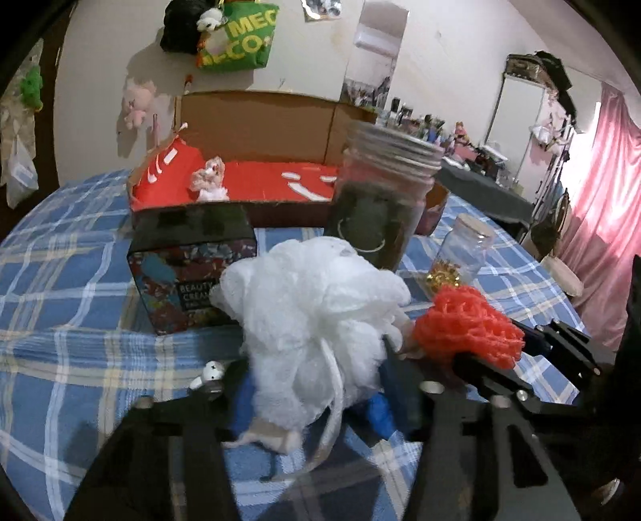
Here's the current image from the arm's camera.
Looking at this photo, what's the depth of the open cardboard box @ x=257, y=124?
about 36 centimeters
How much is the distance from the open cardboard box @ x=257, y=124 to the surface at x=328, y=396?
about 44 centimeters
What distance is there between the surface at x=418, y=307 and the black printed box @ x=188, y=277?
about 17 centimeters
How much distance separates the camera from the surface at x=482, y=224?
about 19 centimeters
